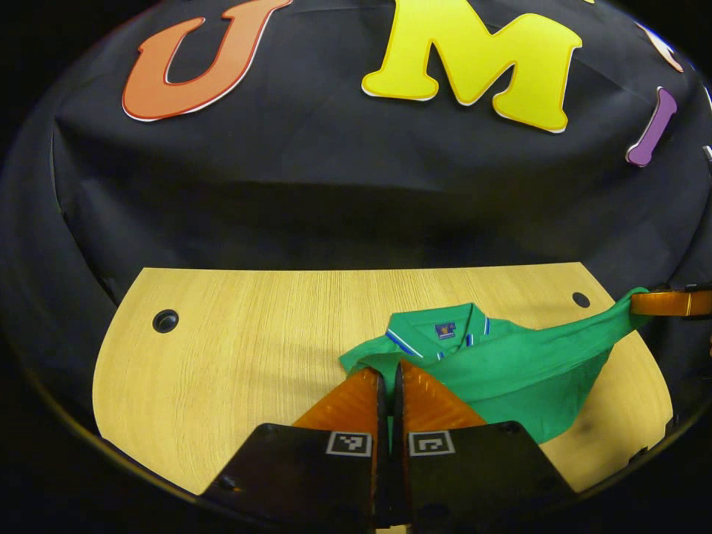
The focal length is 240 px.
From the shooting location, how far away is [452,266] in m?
0.470

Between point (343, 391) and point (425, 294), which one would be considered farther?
point (425, 294)

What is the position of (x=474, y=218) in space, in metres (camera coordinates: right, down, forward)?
(0.212, -0.103, 0.386)

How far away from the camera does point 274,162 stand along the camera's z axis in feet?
1.043

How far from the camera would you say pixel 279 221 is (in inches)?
15.44

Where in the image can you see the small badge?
(446,330)

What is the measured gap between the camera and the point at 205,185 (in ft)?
1.075

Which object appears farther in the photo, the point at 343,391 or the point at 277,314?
the point at 277,314

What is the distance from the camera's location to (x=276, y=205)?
14.59 inches

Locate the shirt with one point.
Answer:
[519, 371]

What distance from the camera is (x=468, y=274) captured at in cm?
45.0

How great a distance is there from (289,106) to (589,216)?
25.85 inches

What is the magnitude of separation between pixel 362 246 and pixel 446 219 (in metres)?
0.164

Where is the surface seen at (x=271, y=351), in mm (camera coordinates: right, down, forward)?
(-133, 140, 323)

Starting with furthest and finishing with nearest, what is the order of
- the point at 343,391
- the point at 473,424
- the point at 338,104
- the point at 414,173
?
the point at 414,173, the point at 338,104, the point at 343,391, the point at 473,424

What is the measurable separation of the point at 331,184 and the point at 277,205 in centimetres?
10.1

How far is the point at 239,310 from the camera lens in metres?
0.389

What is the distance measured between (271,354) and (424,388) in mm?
280

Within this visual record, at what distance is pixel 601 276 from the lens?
1.315ft
